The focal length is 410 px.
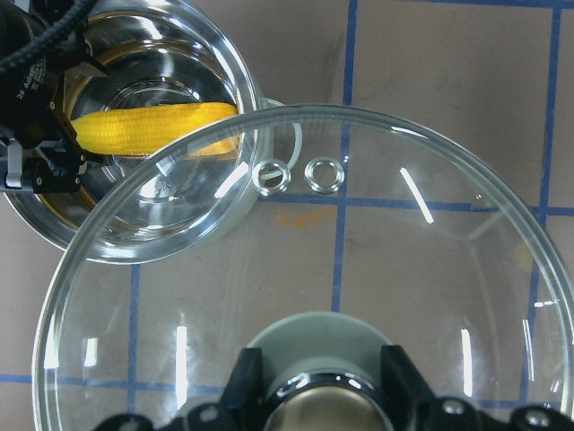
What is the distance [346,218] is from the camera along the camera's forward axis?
0.475 metres

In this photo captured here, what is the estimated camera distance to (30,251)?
0.497m

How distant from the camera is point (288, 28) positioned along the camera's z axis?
1.565 feet

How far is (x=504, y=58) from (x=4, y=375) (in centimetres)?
71.0

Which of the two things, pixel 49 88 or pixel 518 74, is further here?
pixel 518 74

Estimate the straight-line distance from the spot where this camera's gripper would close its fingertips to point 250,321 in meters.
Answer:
0.280

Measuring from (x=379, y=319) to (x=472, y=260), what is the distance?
0.396ft

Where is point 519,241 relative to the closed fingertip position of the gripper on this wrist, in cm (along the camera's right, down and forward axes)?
(9.2, -4.7, 2.8)

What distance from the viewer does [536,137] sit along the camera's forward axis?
47.9 cm

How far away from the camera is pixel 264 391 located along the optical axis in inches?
5.38

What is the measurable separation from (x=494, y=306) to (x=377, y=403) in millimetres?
364

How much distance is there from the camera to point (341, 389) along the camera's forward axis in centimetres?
12.5

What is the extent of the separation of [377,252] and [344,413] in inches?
14.23

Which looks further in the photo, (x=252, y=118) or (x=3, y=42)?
(x=3, y=42)

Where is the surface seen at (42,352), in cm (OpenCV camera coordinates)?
(-10.9, 6.1, 18.0)

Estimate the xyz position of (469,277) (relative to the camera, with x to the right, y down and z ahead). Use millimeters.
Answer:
(190, 69, 446)

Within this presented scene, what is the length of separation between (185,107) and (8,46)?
0.596 feet

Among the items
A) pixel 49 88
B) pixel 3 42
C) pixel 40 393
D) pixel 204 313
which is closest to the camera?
pixel 40 393

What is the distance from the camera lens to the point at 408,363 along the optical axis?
139 millimetres

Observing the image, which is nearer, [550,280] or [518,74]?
[550,280]

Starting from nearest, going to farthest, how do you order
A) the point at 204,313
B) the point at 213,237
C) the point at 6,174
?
the point at 6,174 < the point at 213,237 < the point at 204,313

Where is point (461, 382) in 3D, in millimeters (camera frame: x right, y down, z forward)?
(180, 180, 440)

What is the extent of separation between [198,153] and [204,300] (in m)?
0.269

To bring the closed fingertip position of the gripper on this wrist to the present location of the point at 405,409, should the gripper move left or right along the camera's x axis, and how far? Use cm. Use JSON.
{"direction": "right", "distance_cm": 2.4}

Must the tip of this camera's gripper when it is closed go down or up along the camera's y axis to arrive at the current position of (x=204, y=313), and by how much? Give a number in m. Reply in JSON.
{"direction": "down", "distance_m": 0.044}

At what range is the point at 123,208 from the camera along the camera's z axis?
0.190 meters

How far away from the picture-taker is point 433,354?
17.95 inches
